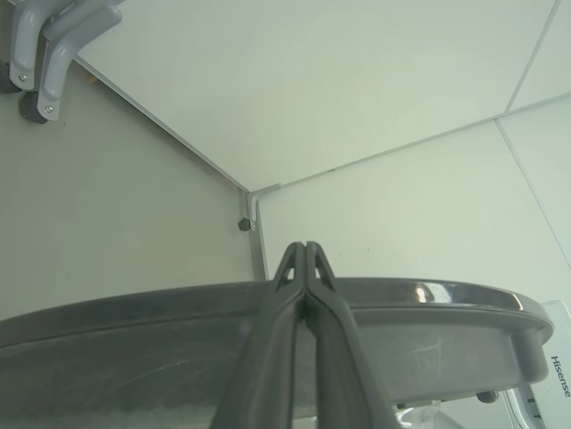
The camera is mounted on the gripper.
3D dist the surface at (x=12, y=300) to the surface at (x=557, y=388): 845 mm
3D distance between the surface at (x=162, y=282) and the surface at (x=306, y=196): 563 mm
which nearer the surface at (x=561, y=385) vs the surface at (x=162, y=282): The surface at (x=561, y=385)
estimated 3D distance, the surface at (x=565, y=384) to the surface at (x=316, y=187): 865 mm
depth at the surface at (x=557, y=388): 322 mm
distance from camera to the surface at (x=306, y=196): 1111 mm
